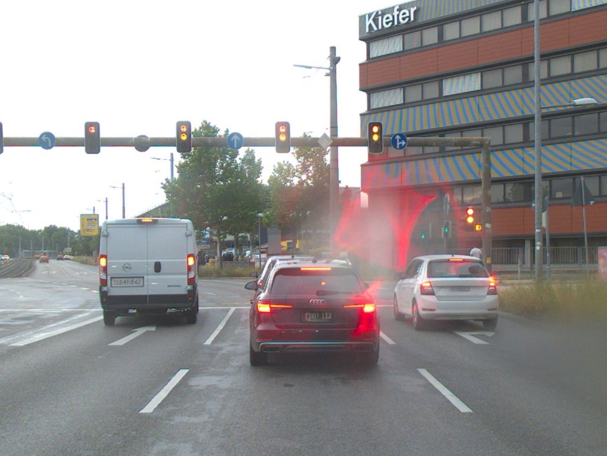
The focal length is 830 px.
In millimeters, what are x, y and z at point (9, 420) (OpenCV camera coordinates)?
(-2651, 1654, 7504)

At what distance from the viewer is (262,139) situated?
29189 mm

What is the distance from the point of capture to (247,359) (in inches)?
416

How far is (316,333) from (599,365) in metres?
3.92

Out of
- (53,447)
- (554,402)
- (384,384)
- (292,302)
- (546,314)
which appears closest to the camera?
(53,447)

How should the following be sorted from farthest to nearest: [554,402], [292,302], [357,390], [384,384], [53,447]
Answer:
1. [292,302]
2. [384,384]
3. [357,390]
4. [554,402]
5. [53,447]

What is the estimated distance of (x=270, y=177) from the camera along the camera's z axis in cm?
5298

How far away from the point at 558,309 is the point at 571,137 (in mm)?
41168

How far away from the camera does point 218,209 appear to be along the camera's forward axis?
58893 mm

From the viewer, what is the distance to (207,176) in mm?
59759

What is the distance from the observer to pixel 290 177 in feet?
178

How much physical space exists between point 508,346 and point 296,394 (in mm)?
5426

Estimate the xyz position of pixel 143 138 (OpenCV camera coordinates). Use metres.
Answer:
(-5.56, -2.97, 29.13)

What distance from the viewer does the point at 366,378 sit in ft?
34.1

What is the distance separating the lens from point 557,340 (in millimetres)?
13931

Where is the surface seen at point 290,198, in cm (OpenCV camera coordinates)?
(-80, -173, 5226)

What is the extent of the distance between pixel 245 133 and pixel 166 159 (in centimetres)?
5221

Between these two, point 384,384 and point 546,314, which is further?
point 546,314

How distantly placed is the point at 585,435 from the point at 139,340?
30.1ft

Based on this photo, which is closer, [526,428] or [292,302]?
[526,428]

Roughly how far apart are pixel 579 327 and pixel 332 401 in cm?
795

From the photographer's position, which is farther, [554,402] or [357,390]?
[357,390]

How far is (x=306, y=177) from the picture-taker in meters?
54.1
